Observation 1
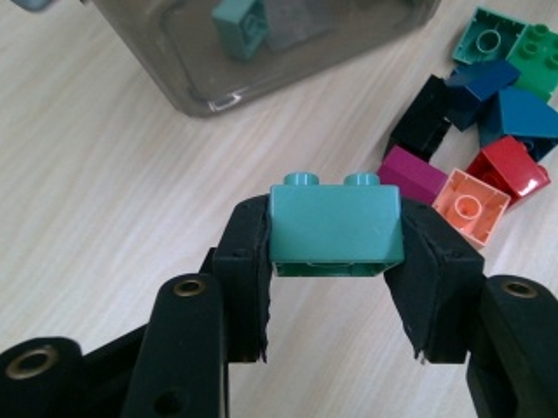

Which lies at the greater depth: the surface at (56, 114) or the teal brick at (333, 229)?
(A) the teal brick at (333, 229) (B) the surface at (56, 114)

(B)

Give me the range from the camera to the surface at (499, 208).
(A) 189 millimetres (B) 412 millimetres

(A)

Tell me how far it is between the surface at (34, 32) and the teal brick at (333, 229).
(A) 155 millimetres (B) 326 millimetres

(B)

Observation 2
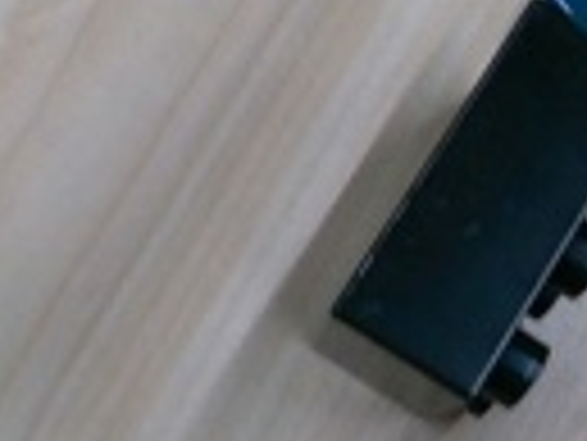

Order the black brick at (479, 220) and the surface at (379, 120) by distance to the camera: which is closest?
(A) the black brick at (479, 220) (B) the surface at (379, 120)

(A)

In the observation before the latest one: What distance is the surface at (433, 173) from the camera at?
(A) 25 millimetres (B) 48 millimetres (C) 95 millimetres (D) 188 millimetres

(D)

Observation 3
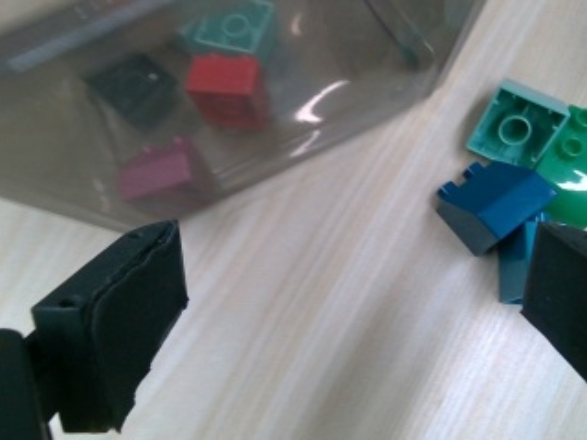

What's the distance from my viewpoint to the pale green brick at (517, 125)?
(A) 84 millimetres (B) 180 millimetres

(B)

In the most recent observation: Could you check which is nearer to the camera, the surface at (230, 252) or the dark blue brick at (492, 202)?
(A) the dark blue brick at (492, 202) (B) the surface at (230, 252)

(A)

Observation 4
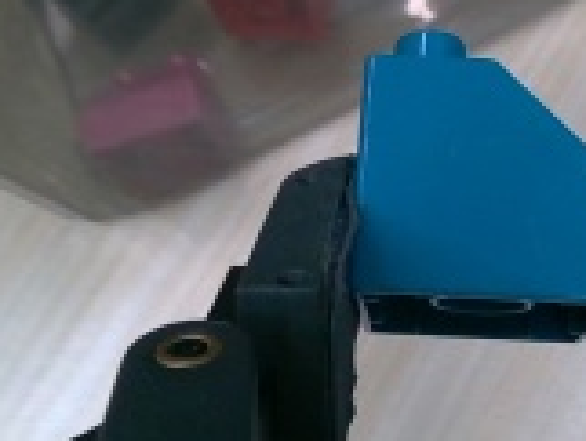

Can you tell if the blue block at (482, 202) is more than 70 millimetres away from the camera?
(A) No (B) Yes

(B)

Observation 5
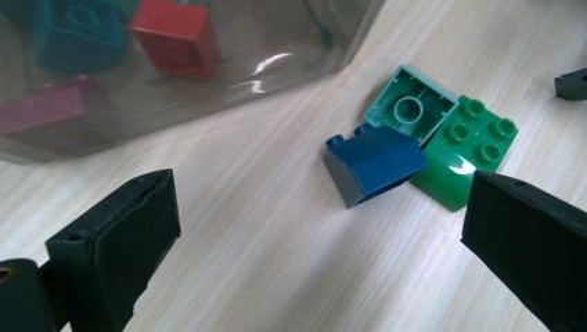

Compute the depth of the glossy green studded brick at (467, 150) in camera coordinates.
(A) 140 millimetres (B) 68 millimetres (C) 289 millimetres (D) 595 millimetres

(A)

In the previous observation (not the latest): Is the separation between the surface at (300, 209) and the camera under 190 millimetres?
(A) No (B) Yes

(B)

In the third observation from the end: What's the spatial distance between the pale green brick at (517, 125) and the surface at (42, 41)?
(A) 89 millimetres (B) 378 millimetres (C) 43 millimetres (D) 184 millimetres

(D)

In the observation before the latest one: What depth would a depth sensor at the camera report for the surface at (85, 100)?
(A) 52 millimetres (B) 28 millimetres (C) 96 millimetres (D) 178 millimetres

(D)

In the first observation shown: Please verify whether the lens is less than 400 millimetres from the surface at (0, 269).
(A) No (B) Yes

(B)

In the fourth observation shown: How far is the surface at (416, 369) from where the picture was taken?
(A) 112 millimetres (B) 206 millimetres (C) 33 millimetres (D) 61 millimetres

(B)

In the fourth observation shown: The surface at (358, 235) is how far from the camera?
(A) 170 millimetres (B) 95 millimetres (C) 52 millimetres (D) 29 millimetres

(B)

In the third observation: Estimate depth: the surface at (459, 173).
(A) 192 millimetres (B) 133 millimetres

(A)

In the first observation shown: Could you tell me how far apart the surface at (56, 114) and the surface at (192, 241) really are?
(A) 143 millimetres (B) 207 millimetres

(A)

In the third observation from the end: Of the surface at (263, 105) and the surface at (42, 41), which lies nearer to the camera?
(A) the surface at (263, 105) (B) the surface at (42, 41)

(B)

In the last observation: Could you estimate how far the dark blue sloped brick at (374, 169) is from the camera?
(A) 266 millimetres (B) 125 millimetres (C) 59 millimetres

(B)

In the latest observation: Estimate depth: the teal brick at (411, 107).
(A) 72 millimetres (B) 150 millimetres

(B)

